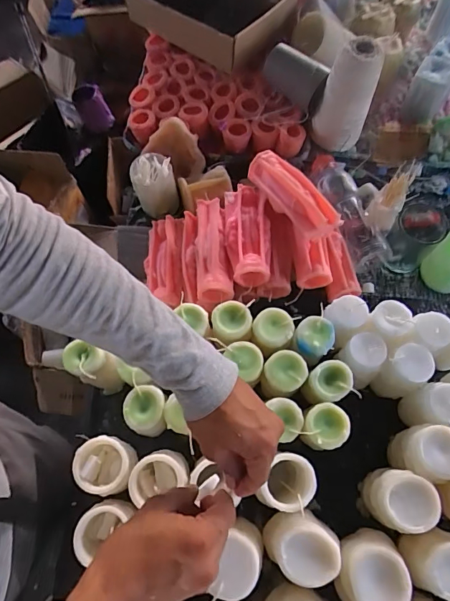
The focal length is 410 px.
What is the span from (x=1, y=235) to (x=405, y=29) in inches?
37.34

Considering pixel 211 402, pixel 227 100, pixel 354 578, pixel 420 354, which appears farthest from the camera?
pixel 227 100

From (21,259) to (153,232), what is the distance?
342 mm

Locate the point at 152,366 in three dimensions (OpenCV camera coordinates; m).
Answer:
(-0.066, 0.060, 0.374)

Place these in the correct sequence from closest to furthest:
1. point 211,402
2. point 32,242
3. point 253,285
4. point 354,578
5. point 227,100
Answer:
point 32,242, point 211,402, point 354,578, point 253,285, point 227,100

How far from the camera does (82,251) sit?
14.00 inches

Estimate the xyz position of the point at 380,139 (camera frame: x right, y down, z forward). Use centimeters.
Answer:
(29.0, -29.9, 76.6)

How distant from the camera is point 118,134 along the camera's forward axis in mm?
1213

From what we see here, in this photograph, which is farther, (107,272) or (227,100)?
(227,100)

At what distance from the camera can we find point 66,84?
136.7cm

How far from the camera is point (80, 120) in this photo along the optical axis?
3.891ft

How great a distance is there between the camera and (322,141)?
75.6 centimetres

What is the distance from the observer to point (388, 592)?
1.351ft

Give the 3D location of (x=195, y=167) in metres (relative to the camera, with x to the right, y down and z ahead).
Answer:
(-0.051, -0.232, 0.718)

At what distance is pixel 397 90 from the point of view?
82.5 centimetres

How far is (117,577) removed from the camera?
0.317 meters

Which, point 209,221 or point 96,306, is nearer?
point 96,306

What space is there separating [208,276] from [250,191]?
0.521 ft

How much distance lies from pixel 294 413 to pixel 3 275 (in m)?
0.334

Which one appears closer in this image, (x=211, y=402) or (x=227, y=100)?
(x=211, y=402)

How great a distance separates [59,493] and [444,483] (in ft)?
1.531

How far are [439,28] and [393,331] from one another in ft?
2.430

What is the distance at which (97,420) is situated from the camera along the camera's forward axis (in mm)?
587
